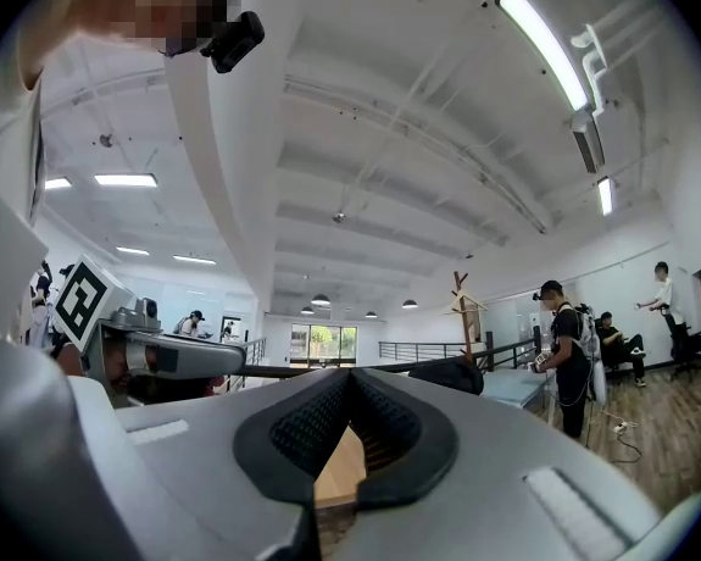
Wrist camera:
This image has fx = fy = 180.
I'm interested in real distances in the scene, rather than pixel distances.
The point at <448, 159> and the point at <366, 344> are twenty-one feet apart.
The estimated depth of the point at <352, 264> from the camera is nineteen feet.
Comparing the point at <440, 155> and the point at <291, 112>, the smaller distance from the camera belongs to the point at <291, 112>.
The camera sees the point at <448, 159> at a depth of seven feet.
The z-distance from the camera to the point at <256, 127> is four feet.
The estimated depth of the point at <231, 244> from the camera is six feet.
